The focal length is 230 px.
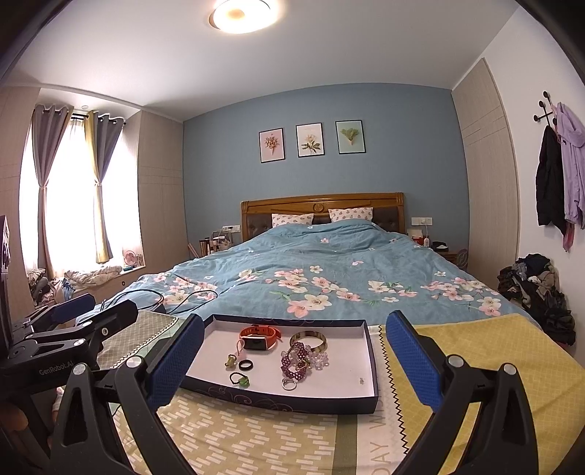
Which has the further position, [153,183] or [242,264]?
[153,183]

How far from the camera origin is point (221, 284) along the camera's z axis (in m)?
1.046

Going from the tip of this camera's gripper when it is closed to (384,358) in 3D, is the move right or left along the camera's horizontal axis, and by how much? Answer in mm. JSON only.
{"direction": "right", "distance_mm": 139}

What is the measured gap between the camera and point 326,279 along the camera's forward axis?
0.951 m

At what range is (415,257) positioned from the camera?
1182mm

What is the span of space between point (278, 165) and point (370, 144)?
3.522 ft

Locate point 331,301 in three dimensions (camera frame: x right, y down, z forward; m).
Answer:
(0.117, 0.153, 0.685)

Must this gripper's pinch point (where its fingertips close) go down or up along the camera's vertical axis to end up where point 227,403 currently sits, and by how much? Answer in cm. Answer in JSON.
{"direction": "down", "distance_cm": 15.5}

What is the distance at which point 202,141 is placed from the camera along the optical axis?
103.00 inches

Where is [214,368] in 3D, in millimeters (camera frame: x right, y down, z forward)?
(-123, 178, 300)

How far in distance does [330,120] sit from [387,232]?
141.1cm

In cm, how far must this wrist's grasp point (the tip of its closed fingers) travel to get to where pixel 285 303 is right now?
53.8

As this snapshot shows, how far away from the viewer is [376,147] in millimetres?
2139

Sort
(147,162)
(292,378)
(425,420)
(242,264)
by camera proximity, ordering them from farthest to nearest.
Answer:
(147,162), (242,264), (292,378), (425,420)

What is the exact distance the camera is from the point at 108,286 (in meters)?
1.637

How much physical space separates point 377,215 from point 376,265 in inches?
45.47

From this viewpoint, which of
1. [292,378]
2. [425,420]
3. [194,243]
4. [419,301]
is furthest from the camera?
[194,243]

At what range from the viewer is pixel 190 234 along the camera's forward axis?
2.919m

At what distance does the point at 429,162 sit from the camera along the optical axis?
2.013m

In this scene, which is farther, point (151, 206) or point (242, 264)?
point (151, 206)

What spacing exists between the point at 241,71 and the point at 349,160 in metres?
1.527

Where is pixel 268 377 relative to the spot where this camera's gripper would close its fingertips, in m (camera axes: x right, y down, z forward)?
(-0.037, 0.140, 0.152)

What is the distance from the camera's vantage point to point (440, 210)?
2.085 meters

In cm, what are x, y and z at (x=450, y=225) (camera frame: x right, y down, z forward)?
(177.0, -31.1, 208.2)

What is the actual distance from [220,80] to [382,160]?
77.85 inches

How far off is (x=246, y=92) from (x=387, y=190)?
203.3cm
